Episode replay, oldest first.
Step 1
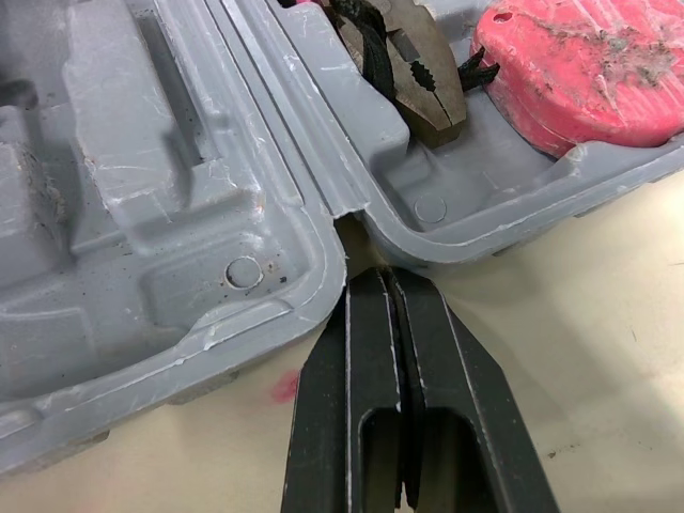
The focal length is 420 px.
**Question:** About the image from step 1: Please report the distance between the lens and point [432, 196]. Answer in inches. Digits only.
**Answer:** 3.9

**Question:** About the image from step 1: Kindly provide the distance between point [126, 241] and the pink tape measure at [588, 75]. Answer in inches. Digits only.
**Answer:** 4.7

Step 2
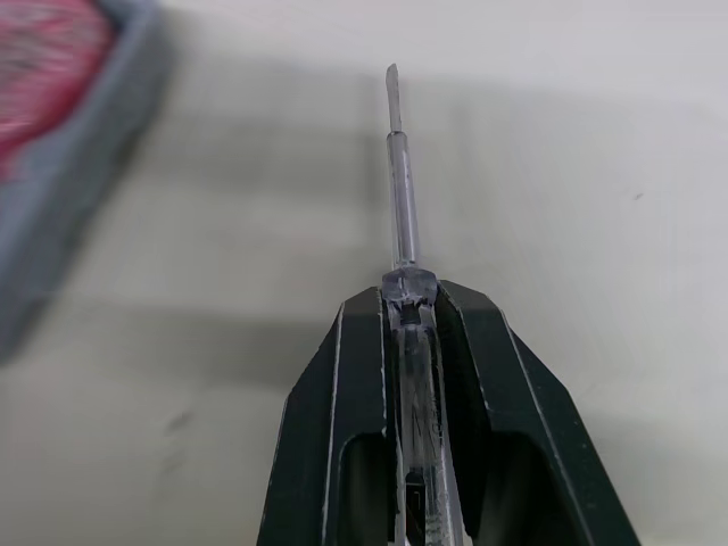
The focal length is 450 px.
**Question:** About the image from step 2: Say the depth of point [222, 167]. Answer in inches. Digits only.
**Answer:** 4.9

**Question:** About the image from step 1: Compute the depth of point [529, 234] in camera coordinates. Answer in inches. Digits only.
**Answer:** 3.6

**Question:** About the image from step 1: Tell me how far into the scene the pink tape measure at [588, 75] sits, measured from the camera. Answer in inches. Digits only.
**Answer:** 4.2

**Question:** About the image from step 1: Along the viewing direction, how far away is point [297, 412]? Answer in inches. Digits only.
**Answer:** 2.4

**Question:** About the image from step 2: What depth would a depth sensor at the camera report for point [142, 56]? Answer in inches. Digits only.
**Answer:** 4.7

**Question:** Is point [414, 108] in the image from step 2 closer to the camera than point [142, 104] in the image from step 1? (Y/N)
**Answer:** N.

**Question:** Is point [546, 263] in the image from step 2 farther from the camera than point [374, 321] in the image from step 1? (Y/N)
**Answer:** Y.

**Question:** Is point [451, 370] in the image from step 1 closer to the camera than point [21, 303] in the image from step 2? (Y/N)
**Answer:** Y.

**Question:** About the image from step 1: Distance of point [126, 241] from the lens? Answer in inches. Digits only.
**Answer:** 3.6

